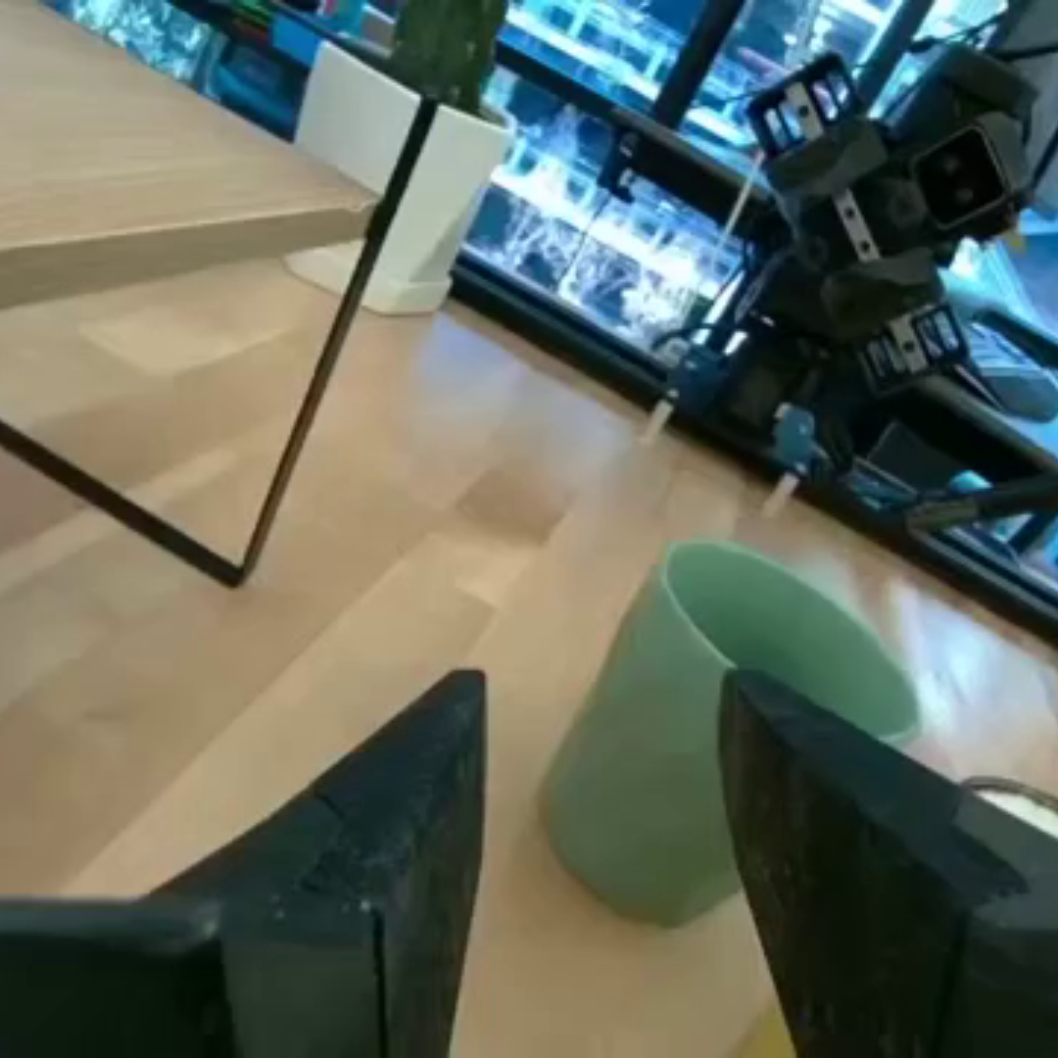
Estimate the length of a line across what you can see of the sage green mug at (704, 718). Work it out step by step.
Physical size ~ 12.7 cm
Edges: (556, 850), (836, 603)
Size in the image = sqrt((836 - 556)**2 + (850 - 603)**2) = 373 px
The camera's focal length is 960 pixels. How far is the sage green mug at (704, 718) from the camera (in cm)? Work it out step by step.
Distance from the camera = focal length * physical size / size in the image = 960 * 12.7 / 373 = 32.7 cm
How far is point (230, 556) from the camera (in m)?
0.36
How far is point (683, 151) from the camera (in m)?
1.23
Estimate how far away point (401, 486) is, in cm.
47.3
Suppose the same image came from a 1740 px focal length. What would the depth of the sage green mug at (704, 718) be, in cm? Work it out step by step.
Distance from the camera = focal length * physical size / size in the image = 1740 * 12.7 / 373 = 59.2 cm
